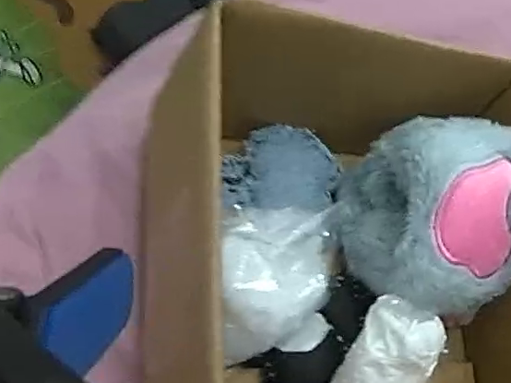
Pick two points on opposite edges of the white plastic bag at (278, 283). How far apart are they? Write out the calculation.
Real size ≈ 5.6 cm
Opposite edges: (278, 209), (278, 344)
Size in pixels = 344 - 209 = 135 px
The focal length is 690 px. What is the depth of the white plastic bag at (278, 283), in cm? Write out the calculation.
Distance = focal length · real size / size in pixels = 690 · 5.6 / 135 = 28.6 cm
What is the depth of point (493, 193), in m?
0.282
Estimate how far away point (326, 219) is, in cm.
28.4
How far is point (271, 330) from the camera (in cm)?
25.7
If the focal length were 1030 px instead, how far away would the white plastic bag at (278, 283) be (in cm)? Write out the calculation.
Distance = focal length · real size / size in pixels = 1030 · 5.6 / 135 = 42.7 cm
